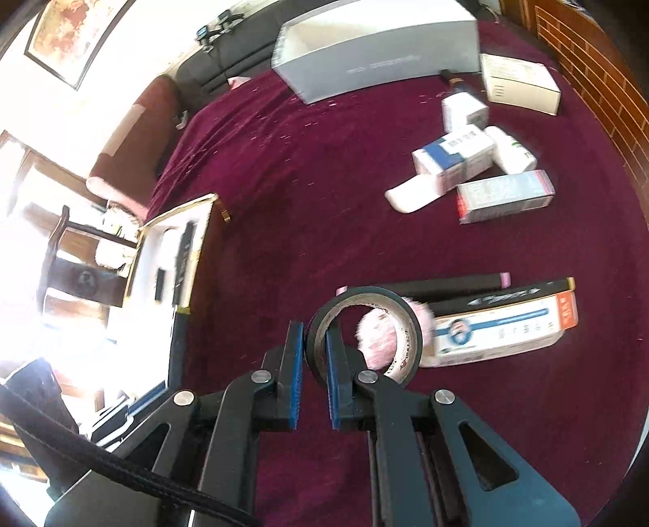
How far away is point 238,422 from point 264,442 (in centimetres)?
22.1

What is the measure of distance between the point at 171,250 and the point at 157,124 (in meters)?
1.362

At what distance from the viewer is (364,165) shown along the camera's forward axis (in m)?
0.274

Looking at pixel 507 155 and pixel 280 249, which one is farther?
pixel 280 249

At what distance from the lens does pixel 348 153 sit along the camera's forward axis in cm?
29.1

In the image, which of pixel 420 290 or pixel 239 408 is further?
pixel 420 290

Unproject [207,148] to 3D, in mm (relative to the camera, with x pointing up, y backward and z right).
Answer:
(245, -467, -229)

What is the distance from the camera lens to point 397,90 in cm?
29.0

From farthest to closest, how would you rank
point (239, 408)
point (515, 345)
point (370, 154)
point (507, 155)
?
point (370, 154), point (507, 155), point (515, 345), point (239, 408)

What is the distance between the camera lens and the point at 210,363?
28.2 cm

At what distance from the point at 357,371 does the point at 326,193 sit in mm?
232

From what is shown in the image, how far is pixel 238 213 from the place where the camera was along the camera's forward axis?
0.346m

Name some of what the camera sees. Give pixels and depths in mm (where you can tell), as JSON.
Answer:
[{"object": "big grey open box", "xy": [377, 49]}, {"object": "long carton", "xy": [499, 328], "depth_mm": 145}]

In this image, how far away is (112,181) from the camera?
946 millimetres

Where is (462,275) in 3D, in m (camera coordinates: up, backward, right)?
(-0.012, -0.190, 0.129)

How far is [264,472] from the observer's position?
0.199m

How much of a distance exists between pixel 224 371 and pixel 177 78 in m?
1.782

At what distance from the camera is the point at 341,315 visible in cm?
22.9
